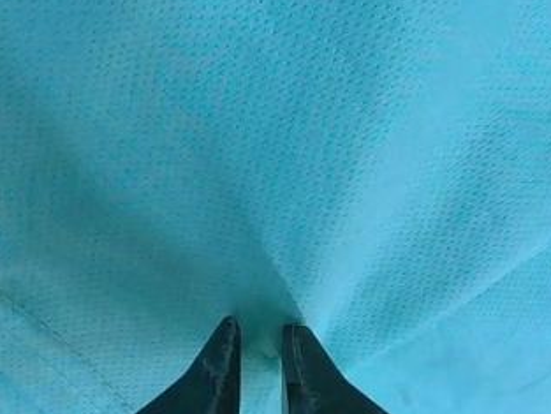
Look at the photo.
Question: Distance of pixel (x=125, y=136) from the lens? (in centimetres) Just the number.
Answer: 12.9

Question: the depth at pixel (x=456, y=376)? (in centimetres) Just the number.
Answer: 18.0

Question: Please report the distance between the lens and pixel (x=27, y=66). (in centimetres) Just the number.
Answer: 11.9

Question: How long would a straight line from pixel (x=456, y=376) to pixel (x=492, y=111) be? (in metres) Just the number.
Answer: 0.074

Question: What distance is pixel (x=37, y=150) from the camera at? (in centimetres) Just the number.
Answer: 12.7

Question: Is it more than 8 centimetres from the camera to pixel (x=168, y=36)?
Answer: yes

